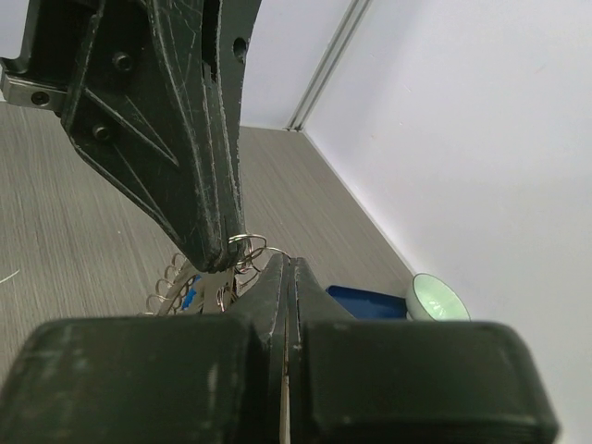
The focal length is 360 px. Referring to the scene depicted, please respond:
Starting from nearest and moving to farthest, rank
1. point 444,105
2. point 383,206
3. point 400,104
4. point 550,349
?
point 550,349
point 444,105
point 400,104
point 383,206

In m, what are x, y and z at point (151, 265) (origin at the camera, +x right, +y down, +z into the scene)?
(-0.182, 0.054, 0.451)

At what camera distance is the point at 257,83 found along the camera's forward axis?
803 mm

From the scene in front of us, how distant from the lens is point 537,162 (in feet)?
1.81

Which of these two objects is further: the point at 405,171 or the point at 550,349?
the point at 405,171

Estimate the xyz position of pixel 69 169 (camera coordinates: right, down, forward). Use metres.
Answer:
(-0.313, -0.071, 0.494)

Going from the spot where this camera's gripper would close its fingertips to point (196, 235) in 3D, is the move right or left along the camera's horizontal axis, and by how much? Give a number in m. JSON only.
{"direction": "left", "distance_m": 0.033}

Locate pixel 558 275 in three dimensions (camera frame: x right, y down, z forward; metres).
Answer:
(0.394, 0.081, 0.542)

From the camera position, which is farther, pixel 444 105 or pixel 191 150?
pixel 444 105

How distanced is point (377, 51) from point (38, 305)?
73.1cm

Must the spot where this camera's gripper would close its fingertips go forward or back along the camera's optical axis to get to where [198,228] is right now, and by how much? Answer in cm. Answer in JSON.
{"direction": "back", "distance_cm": 2.4}

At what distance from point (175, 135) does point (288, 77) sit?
0.77 m

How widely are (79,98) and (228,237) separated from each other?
0.249ft

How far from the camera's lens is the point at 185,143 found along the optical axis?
0.396ft

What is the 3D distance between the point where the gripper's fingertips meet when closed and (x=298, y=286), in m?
0.04

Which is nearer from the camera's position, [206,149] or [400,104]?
[206,149]

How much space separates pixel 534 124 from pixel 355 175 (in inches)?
14.21

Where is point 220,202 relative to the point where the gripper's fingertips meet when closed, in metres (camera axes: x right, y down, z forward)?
(-0.024, -0.025, -0.021)

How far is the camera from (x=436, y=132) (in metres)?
0.67

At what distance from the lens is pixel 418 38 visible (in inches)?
26.94

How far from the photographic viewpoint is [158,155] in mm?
132

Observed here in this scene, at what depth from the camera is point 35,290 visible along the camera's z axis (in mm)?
368

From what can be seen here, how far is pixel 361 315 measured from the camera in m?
0.55

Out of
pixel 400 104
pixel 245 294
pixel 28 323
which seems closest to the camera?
pixel 245 294

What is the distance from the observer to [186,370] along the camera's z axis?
0.03 meters

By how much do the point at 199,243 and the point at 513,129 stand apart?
1.991ft

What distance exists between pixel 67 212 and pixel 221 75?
412 mm
